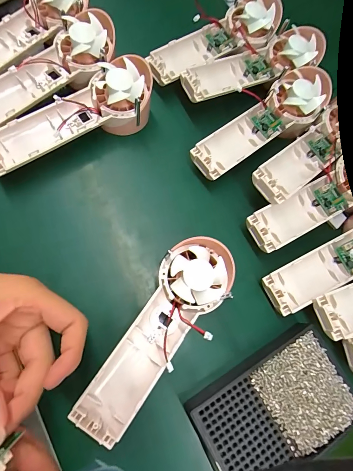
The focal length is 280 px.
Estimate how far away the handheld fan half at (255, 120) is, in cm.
31.1
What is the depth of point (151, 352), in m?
0.22
